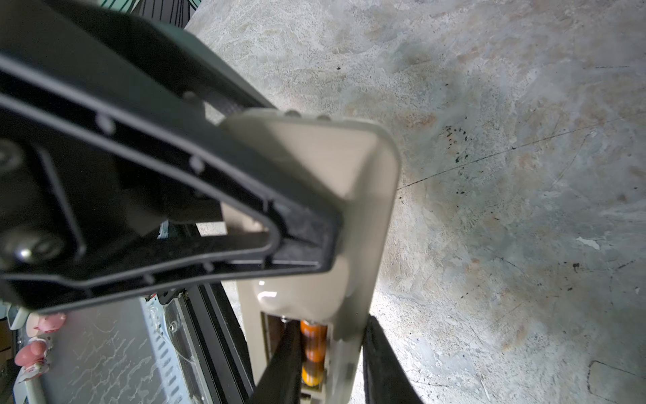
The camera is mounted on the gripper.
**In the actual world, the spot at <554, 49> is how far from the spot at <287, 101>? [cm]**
Somewhere around 24.8 centimetres.

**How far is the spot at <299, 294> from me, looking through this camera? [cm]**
About 6.8 centimetres.

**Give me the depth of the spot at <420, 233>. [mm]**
It's roughly 192 millimetres from the lens.

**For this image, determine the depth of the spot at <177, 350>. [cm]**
It's roughly 28.4 centimetres from the lens.

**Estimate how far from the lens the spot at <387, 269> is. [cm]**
19.8 centimetres, roughly.

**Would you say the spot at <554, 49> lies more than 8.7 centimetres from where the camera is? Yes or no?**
Yes.

